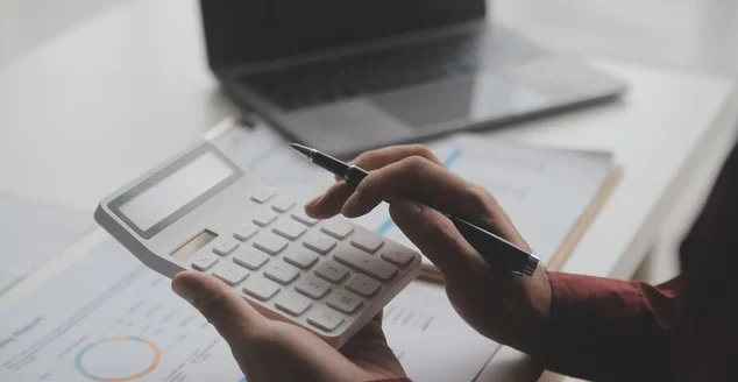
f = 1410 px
closer: the surface at (426, 98) or the black pen near (467, 230) = black pen near (467, 230)
lens-to-white calculator near (257, 243) distance (centimetres) = 77.5
nearest to cam (the calculator keypad near (305, 262)|the laptop keyboard near (389, 69)) = calculator keypad
the surface at (2, 184) depth estimate (centimetres) = 94.2
